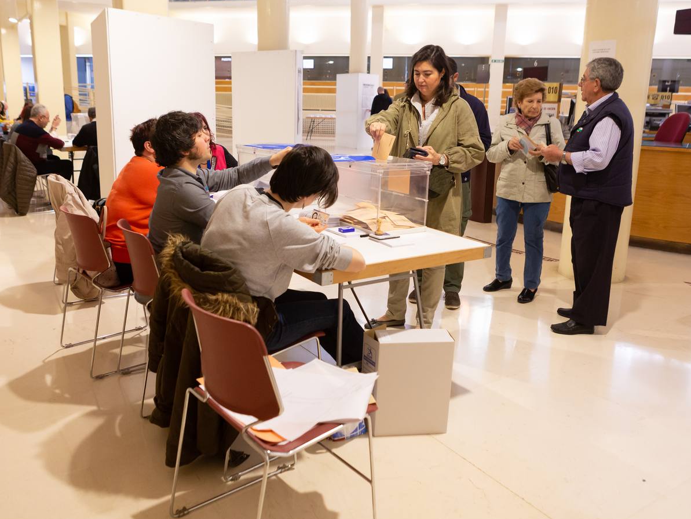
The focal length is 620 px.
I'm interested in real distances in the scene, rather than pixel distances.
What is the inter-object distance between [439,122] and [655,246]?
3.64 meters

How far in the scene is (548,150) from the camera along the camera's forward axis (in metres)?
3.64

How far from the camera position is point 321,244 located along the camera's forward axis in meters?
2.10

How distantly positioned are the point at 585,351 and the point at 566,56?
16869 millimetres

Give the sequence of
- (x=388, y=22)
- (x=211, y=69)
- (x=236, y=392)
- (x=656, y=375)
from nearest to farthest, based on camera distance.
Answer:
(x=236, y=392)
(x=656, y=375)
(x=211, y=69)
(x=388, y=22)

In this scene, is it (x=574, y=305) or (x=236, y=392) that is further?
(x=574, y=305)

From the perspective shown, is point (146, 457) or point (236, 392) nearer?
point (236, 392)

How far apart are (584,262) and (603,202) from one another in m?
0.38

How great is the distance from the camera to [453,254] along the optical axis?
2.67 m

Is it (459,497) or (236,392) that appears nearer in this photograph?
(236,392)

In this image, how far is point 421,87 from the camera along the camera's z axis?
337 centimetres

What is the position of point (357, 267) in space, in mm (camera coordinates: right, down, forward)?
(44, 30, 2271)

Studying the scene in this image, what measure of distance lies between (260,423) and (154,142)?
1.55 meters

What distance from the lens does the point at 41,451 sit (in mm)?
2396

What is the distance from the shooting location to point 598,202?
11.6 ft

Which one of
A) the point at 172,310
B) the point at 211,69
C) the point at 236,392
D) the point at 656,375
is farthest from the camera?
the point at 211,69

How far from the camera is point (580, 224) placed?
3.64m

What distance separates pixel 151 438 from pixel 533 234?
2.93 metres

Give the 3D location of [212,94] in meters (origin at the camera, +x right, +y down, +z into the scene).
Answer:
(-1.16, -1.44, 5.33)

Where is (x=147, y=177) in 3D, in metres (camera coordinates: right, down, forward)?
(-1.04, -0.43, 3.20)

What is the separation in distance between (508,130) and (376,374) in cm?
283

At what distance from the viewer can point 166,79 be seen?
500 centimetres

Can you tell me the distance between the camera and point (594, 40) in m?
4.60
